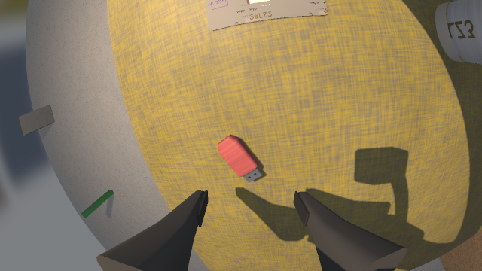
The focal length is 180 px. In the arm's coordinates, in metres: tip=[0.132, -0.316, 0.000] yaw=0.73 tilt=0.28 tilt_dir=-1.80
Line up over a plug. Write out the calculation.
Plug: at (239, 158)
Going straight down, the gripper lands at: (257, 176)
Error right in the picture ≈ -0.015 m
Error up in the picture ≈ 0.021 m
Picture right, in the arm's axes = (cos(yaw), sin(yaw)) = (cos(0.73), sin(0.73)) = (0.745, 0.667)
Picture up, in the arm's axes = (-sin(yaw), cos(yaw)) = (-0.667, 0.745)
Move = error right × picture right + error up × picture up = -0.015 × (0.745, 0.667) + 0.021 × (-0.667, 0.745) = (-0.025, 0.006) m
Goal = tip + move = (0.132, -0.316) + (-0.025, 0.006) = (0.107, -0.310) m
Distance to move = √((-0.025)² + 0.006²) = 0.026 m
Lined up before moving (within 0.02 m)? 0.026 ≥ 0.02, so no
